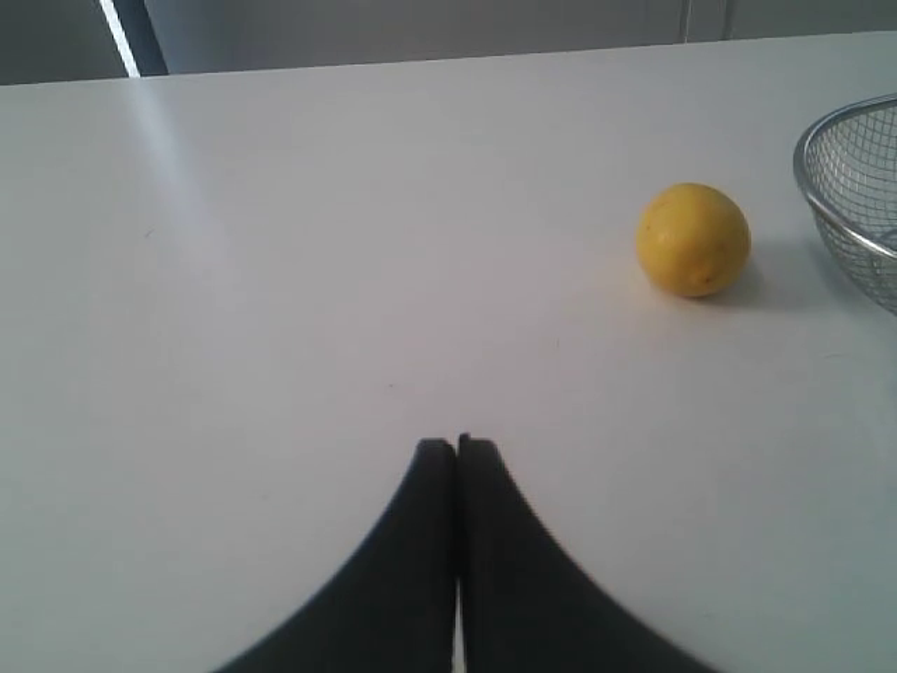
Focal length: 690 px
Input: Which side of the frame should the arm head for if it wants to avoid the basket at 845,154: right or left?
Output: Left
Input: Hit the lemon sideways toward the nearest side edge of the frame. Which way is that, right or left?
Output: Right
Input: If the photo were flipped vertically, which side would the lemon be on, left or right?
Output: Right
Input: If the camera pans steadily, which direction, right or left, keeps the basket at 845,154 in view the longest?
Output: Right
